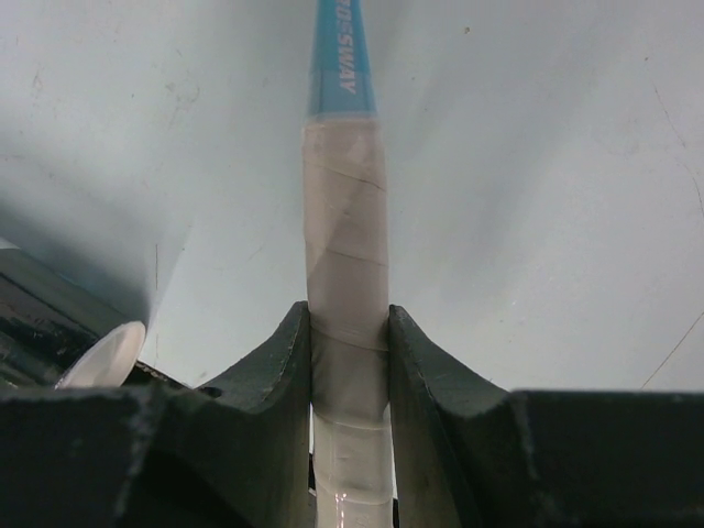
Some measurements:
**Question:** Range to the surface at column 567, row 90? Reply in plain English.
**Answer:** The surface at column 567, row 90 has a depth from the camera of 0.190 m.

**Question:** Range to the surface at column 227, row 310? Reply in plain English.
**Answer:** The surface at column 227, row 310 has a depth from the camera of 0.242 m.

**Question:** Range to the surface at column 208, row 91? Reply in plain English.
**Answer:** The surface at column 208, row 91 has a depth from the camera of 0.216 m.

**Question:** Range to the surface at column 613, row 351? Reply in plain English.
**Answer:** The surface at column 613, row 351 has a depth from the camera of 0.212 m.

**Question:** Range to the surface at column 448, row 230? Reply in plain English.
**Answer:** The surface at column 448, row 230 has a depth from the camera of 0.212 m.

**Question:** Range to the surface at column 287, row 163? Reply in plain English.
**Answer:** The surface at column 287, row 163 has a depth from the camera of 0.217 m.

